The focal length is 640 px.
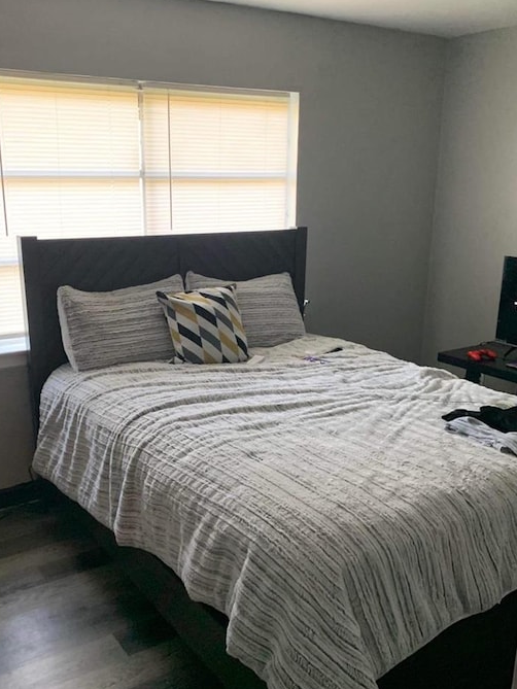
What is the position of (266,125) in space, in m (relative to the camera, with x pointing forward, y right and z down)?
(3.62, 0.04, -1.23)

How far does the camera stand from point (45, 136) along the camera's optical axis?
295cm

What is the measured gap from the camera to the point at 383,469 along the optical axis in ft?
6.04

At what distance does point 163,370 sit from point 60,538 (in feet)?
2.88

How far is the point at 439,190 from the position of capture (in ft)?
14.3

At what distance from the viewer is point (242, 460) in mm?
1881

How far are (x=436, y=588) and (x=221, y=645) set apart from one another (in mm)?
606

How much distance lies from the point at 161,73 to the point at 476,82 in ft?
6.69

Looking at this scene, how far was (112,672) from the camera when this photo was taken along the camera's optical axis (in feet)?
6.53

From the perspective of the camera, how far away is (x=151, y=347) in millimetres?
2948

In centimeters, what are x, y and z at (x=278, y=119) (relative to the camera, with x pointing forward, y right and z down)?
(366, 11, -127)

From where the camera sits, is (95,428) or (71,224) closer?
(95,428)

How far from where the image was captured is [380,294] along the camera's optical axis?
4250 mm

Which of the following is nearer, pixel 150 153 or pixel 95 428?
pixel 95 428

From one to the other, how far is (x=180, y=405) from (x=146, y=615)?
773 millimetres

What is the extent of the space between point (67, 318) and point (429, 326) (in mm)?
2666

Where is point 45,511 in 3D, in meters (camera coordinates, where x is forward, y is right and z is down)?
(3.01, -1.02, 0.80)

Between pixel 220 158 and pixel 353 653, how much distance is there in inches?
108

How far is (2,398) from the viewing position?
2942 mm

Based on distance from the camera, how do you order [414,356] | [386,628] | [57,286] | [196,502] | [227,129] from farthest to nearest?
1. [414,356]
2. [227,129]
3. [57,286]
4. [196,502]
5. [386,628]

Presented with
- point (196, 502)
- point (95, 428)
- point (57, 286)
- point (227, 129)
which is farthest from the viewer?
point (227, 129)

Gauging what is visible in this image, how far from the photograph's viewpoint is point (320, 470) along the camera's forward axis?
71.9 inches

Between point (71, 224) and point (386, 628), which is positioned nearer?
point (386, 628)
